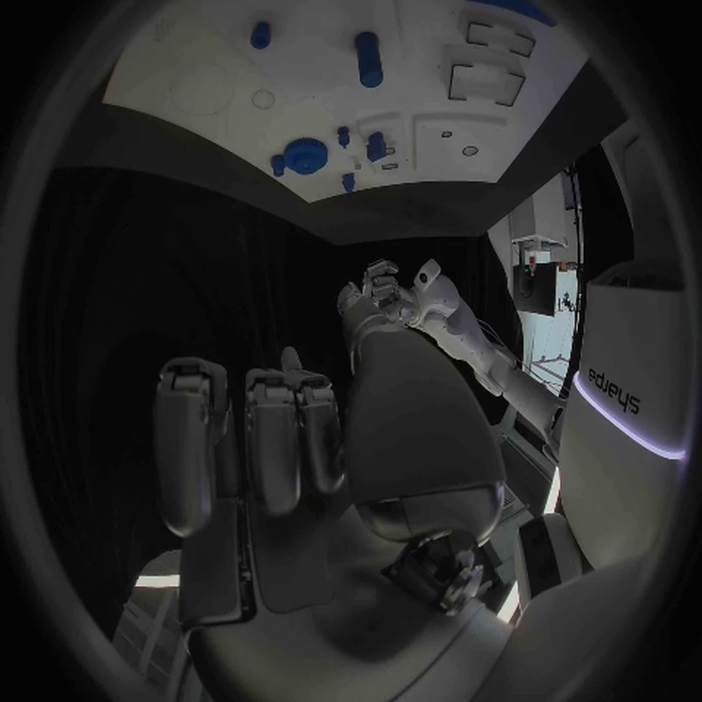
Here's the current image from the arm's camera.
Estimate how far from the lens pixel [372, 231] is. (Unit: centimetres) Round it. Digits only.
65
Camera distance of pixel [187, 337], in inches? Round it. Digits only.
22
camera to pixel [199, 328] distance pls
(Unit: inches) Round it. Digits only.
24
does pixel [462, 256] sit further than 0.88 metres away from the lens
Yes
